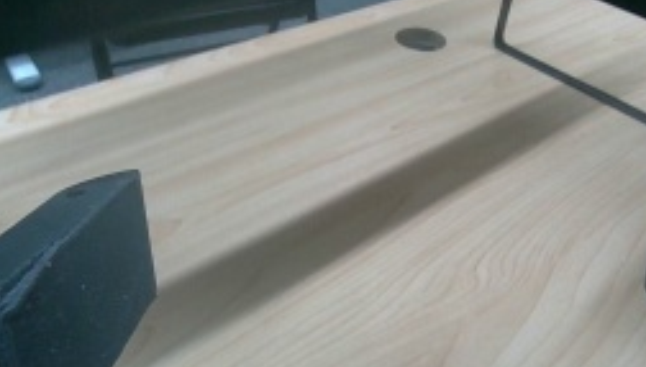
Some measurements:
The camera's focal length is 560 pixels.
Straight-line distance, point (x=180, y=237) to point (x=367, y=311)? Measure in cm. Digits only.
10.7

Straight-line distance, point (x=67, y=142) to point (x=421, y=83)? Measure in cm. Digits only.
25.3

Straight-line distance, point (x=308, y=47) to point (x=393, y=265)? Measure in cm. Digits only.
24.0

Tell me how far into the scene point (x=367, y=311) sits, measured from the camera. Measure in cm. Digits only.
26.8

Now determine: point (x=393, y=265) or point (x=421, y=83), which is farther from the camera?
point (x=421, y=83)

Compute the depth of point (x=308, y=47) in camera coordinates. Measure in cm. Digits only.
46.7

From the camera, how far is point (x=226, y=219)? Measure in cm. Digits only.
31.1

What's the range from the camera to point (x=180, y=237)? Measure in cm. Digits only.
29.9

